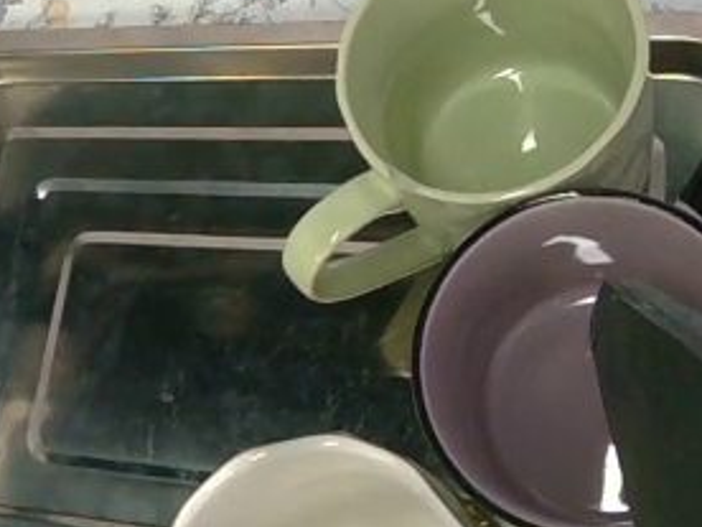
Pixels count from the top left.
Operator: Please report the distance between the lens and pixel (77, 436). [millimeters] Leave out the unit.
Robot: 408
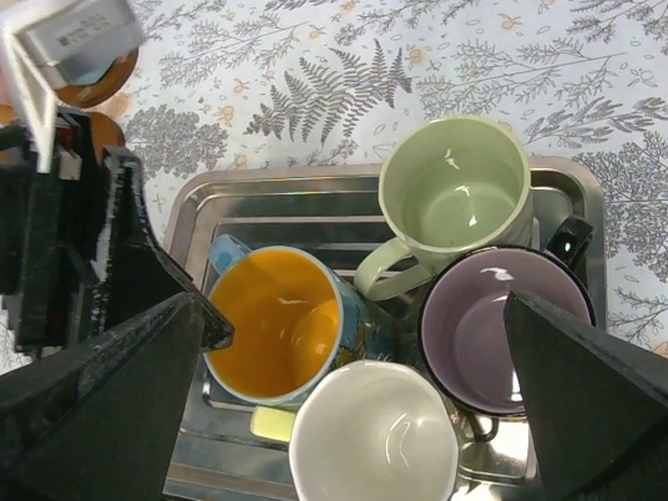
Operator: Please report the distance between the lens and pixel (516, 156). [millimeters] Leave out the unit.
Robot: 306
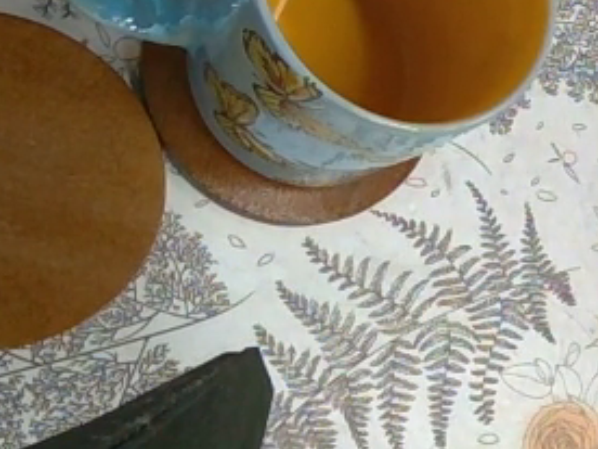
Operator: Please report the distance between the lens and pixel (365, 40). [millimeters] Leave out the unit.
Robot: 356
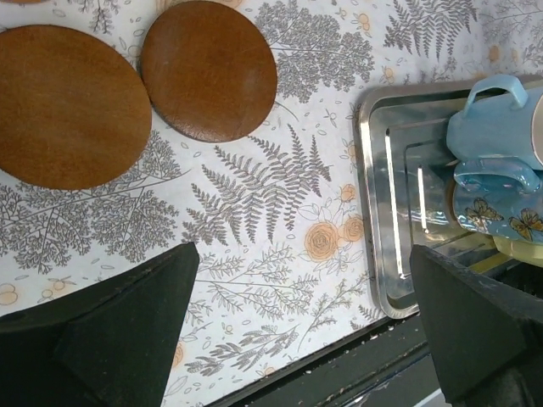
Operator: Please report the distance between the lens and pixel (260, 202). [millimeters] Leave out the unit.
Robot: 336
